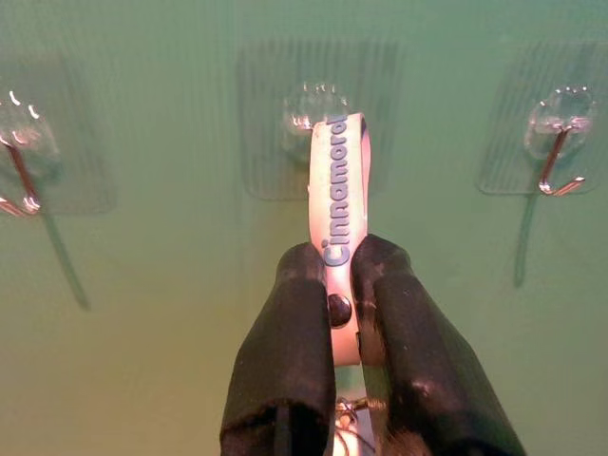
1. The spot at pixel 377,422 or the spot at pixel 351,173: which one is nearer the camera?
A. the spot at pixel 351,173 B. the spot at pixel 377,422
B
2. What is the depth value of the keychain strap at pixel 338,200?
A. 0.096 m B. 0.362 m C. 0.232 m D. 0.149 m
A
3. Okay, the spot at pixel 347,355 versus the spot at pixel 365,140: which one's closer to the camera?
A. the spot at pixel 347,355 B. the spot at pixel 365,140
A
